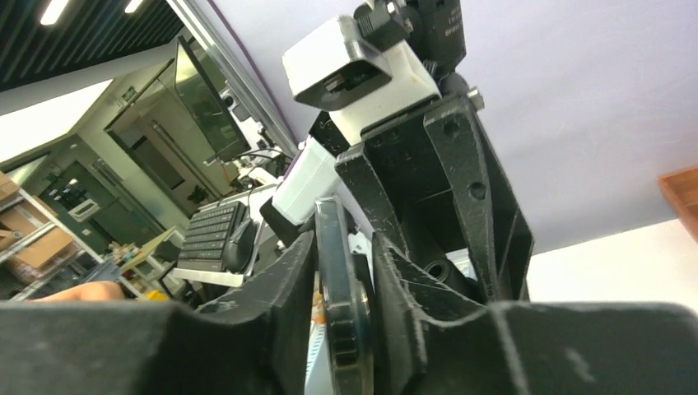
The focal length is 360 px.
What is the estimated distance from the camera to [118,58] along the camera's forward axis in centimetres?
423.6

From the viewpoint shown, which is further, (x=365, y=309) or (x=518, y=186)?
(x=518, y=186)

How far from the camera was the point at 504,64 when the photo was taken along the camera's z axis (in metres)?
0.58

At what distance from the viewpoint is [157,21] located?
419.2cm

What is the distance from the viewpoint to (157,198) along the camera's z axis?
5.40 metres

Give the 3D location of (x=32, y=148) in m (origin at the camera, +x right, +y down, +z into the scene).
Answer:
(-3.894, -0.622, 4.364)

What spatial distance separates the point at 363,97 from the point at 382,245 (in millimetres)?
104

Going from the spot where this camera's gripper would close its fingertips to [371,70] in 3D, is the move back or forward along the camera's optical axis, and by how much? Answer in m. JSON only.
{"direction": "forward", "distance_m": 0.020}

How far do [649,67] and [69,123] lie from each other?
574.2 cm

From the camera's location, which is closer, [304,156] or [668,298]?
[304,156]

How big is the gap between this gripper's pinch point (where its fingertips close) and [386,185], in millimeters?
61

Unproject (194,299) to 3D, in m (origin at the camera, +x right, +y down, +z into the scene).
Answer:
(-1.141, 0.757, 2.649)

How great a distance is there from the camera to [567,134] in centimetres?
61.2

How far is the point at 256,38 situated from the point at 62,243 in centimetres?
308.8

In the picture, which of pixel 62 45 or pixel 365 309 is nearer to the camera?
pixel 365 309

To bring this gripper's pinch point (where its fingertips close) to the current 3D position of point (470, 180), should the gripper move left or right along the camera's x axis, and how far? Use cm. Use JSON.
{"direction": "right", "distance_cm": 6.1}

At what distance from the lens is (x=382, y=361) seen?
101 mm

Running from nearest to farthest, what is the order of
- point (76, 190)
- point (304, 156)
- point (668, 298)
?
point (304, 156) → point (668, 298) → point (76, 190)

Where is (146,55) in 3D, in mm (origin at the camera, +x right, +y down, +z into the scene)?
(-2601, -1853, 4564)

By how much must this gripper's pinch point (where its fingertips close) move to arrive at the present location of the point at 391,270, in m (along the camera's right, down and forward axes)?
(0.014, 0.003, -0.050)

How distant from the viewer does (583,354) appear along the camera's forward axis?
3.2 centimetres

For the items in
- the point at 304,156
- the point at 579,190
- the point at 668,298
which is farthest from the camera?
the point at 579,190

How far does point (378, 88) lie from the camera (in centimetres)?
19.1

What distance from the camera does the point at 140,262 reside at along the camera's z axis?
4229 millimetres

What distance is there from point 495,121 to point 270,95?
0.44m

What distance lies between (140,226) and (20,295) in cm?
275.1

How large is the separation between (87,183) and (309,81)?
6084mm
